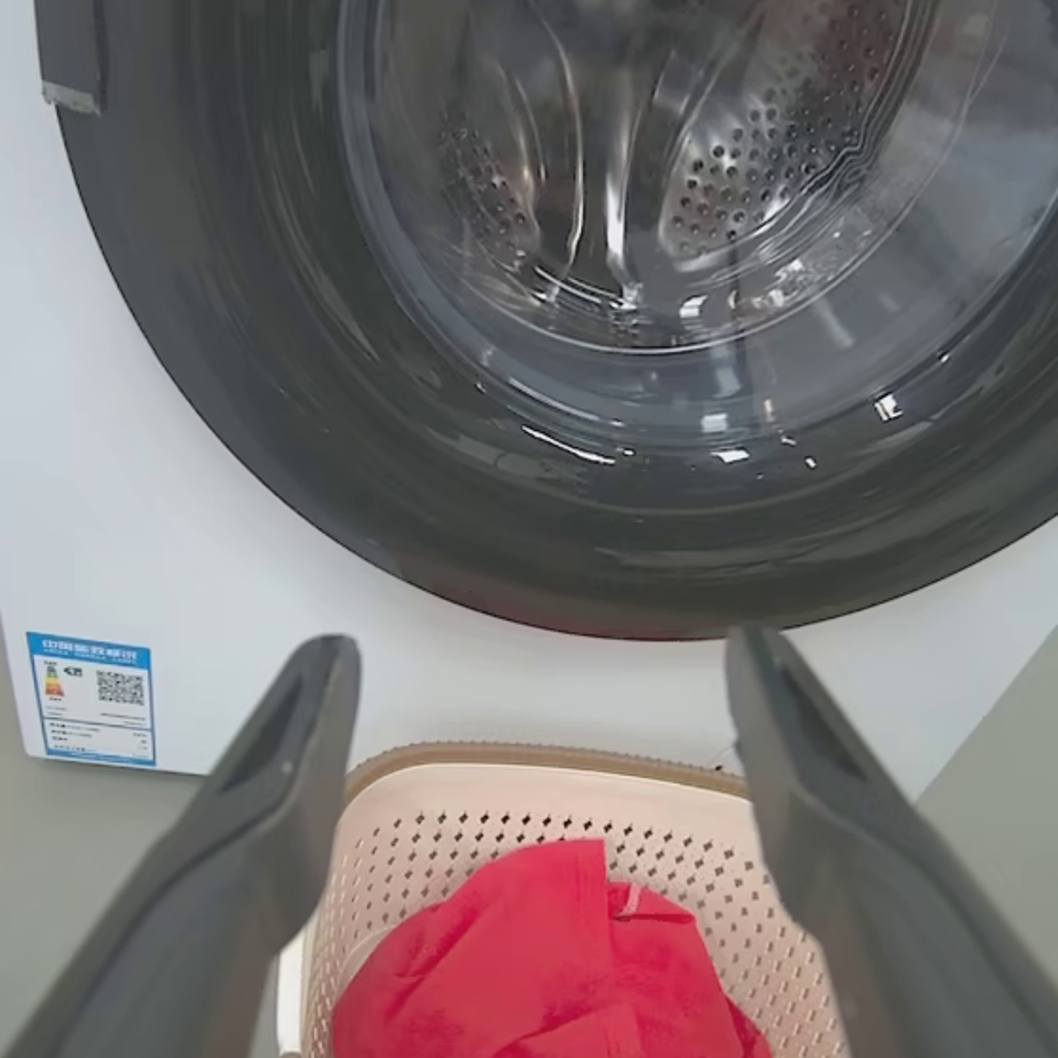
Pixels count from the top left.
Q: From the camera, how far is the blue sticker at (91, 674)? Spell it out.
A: Fifty-five centimetres.
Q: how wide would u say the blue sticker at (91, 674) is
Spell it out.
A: Seven centimetres.
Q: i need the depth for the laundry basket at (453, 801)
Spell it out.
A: Fifty-three centimetres.
